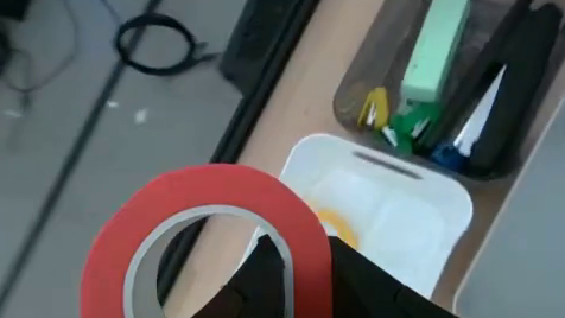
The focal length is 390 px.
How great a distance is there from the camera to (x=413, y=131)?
331 mm

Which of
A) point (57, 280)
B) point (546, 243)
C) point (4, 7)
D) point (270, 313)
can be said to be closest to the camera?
point (270, 313)

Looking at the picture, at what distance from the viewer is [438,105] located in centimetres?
33.3

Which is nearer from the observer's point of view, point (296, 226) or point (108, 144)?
point (296, 226)

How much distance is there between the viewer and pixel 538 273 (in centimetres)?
30.4

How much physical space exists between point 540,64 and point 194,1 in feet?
5.152

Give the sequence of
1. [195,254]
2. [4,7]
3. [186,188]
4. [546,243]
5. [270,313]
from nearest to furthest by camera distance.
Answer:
[270,313], [186,188], [546,243], [195,254], [4,7]

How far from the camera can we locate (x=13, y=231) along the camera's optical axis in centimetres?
165.1

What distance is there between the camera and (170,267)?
0.386m

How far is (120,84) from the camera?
1.662 m

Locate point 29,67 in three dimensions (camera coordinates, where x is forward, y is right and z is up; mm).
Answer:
(1876, -1265, 460)

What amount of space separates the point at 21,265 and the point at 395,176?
6.002ft

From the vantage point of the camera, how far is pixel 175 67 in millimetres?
1569

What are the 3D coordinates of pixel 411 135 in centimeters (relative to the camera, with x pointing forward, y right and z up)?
(33.1, 10.8, 1.9)

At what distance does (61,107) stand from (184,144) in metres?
0.716

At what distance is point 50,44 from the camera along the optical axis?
186.7 cm

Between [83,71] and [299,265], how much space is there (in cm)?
195.0

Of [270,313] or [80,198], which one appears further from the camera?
[80,198]

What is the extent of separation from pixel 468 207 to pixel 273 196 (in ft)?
0.744

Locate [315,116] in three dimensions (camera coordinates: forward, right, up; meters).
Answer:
(0.396, 0.033, 0.042)

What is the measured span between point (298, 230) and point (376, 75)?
1.048 ft

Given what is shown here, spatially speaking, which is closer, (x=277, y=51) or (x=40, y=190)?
(x=277, y=51)

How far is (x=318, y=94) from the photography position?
401 mm
